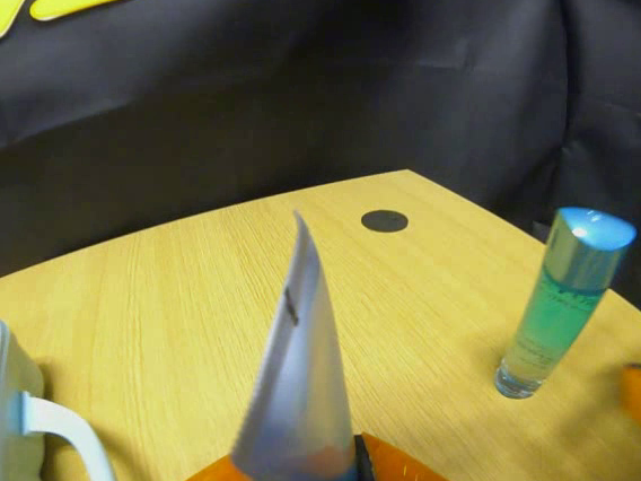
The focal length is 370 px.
For the log: distance between the spot at pixel (x=533, y=462) and the spot at pixel (x=62, y=309) in millimetres? -> 418 millimeters
For the log: distance between the spot at pixel (x=207, y=289) and the spot at pixel (x=577, y=289) in millimetres? -> 280 millimeters
For the log: distance between the spot at pixel (x=245, y=163) and the spot at pixel (x=480, y=264) in millimetres? -> 310 millimeters
between the spot at pixel (x=533, y=462) and the spot at pixel (x=62, y=309) which is further from camera -> the spot at pixel (x=62, y=309)
How far from the camera would you say the spot at pixel (x=577, y=289) is in millimetres? -> 135 millimeters
Let me know the depth of the spot at pixel (x=245, y=163). Use millimetres. -> 448 millimeters
Distance of the spot at pixel (x=207, y=289) from the lens in millimetres? -> 307 millimeters
If I'm looking through this camera, how far away is the spot at pixel (x=342, y=306) in millimetres? -> 281 millimeters
